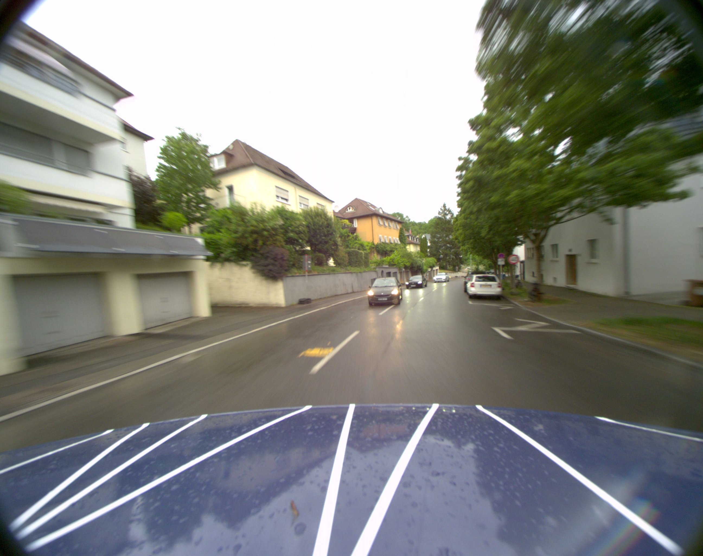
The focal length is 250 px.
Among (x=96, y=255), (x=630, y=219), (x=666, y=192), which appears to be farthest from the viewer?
(x=630, y=219)

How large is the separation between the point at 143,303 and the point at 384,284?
38.2 feet

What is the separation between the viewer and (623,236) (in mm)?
11407

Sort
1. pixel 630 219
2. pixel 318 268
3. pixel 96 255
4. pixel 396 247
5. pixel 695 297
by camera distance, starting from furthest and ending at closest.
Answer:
pixel 396 247
pixel 318 268
pixel 630 219
pixel 695 297
pixel 96 255

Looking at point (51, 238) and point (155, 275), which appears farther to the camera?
point (155, 275)

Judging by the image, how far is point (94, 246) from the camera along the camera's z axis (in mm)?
6852

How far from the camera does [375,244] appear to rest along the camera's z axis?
42929 mm

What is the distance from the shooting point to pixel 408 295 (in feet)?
60.2

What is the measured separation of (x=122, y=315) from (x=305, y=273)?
9845 mm

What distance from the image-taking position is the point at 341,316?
10732mm

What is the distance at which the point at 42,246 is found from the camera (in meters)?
5.84

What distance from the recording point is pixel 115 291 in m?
7.73

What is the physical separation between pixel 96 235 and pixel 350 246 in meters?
31.2

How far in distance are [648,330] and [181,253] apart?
1418 cm

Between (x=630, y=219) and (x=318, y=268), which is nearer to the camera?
(x=630, y=219)

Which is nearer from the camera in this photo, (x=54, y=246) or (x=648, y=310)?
(x=54, y=246)

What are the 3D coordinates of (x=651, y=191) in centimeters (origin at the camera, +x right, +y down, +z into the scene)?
(1048, -311, 866)

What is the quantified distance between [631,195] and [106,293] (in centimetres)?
1715

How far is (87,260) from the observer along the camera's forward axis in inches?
279

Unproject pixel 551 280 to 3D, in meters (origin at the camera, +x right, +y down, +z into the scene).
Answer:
(16.84, -0.01, 20.95)

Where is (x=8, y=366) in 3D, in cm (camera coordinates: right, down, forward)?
(-667, 166, 478)

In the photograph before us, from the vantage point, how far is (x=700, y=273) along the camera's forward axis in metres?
10.5

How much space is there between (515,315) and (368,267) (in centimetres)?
2059
